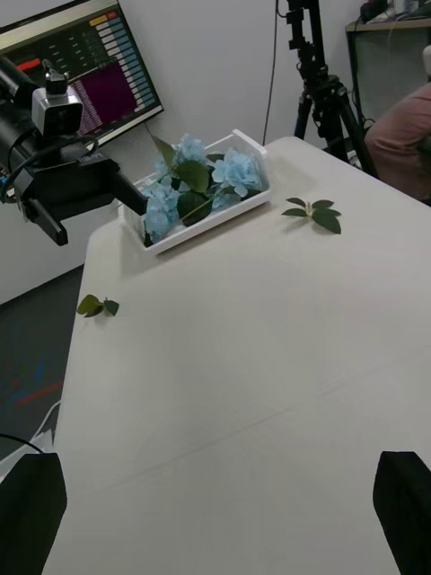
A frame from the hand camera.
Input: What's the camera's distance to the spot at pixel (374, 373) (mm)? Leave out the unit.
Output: 428
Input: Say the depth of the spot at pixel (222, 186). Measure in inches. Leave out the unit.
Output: 32.8
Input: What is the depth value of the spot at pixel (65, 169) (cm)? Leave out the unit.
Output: 37.2
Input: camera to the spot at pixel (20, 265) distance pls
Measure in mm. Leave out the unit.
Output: 2678
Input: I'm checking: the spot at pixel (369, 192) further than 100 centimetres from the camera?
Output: nope
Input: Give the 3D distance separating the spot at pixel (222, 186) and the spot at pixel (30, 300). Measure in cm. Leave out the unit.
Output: 245.7
